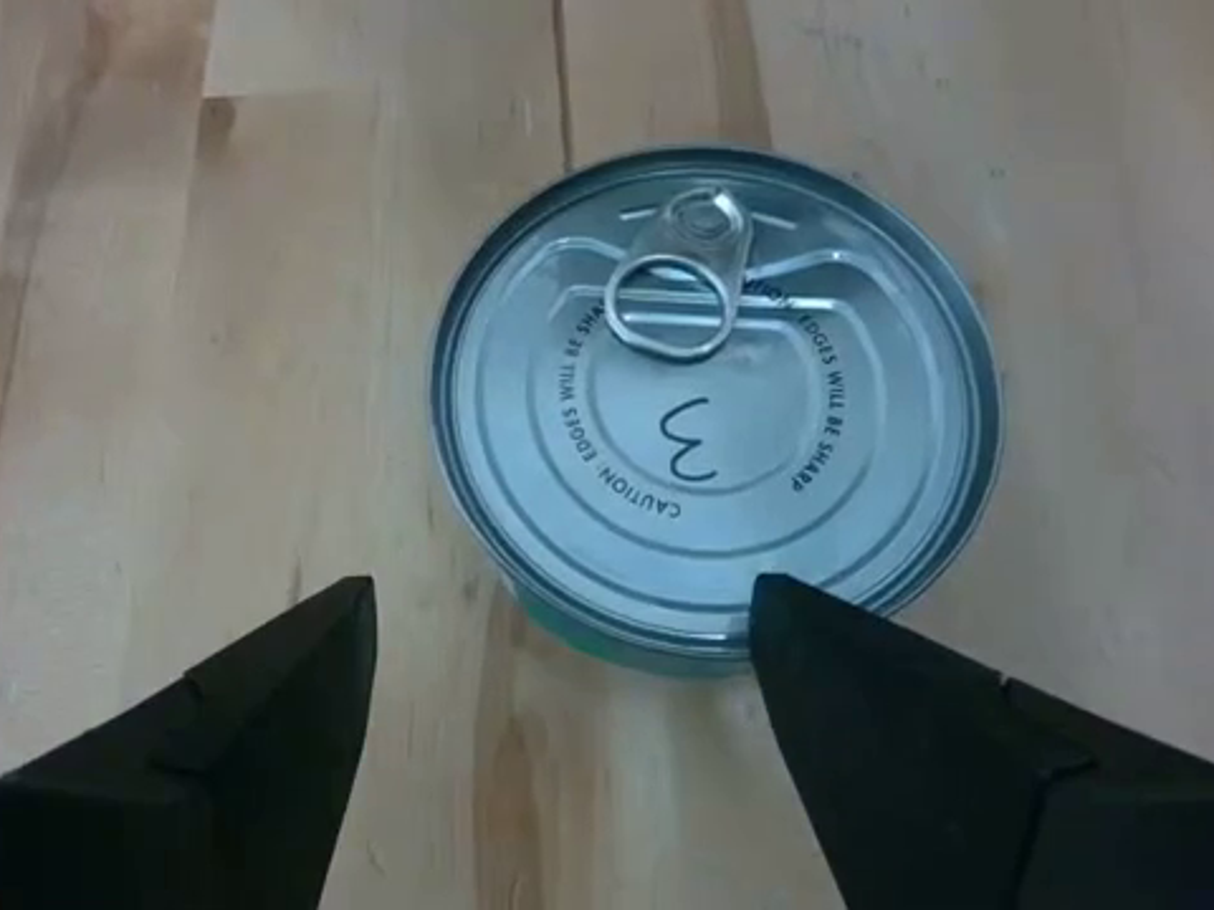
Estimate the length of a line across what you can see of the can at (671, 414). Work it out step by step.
Actual size ≈ 8.6 cm
Edge pixels: (453, 492), (975, 307)
Apparent size = √((975 − 453)² + (492 − 307)²) = 554 px
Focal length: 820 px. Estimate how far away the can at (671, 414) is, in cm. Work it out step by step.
Depth = focal length × actual size ÷ apparent size = 820 × 8.6 ÷ 554 = 12.7 cm
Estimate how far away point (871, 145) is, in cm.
17.6
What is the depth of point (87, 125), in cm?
19.5
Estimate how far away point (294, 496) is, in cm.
15.8
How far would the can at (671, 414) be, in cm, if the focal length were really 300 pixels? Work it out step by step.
Depth = focal length × actual size ÷ apparent size = 300 × 8.6 ÷ 554 = 4.7 cm
